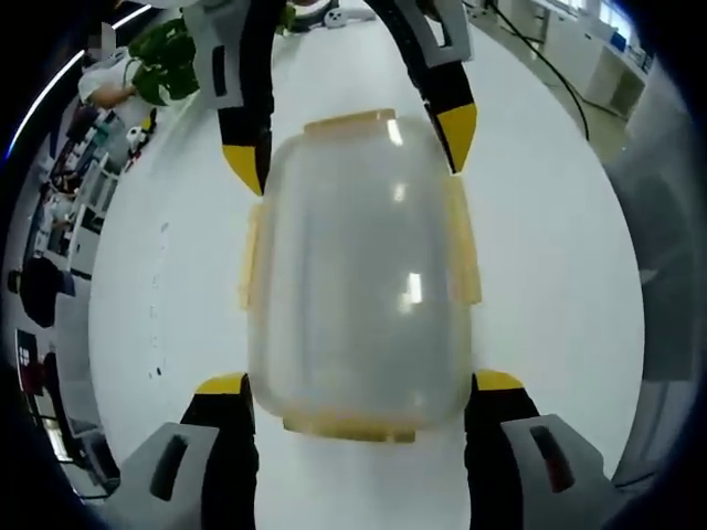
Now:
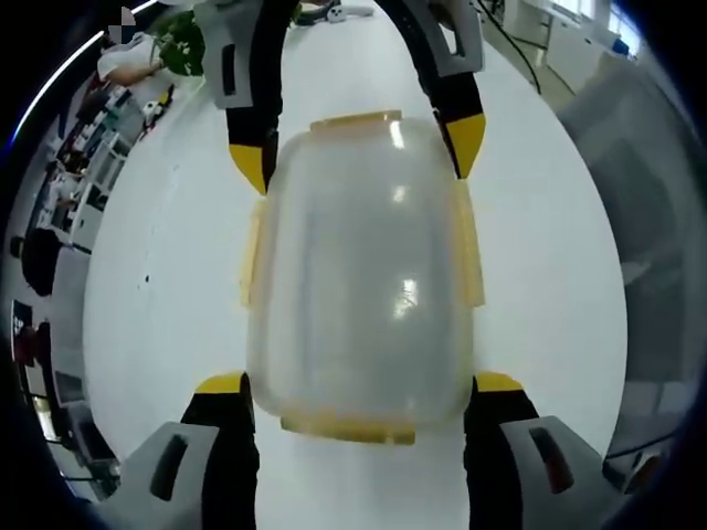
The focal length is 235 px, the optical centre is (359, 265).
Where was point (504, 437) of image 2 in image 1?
on the gripper
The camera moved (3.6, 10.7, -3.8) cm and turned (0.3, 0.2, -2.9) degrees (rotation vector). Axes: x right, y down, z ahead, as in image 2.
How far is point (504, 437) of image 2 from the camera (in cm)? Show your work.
Match in image 1: it moves with the camera, so can't triangulate
Depth by eye: about 4.8 cm
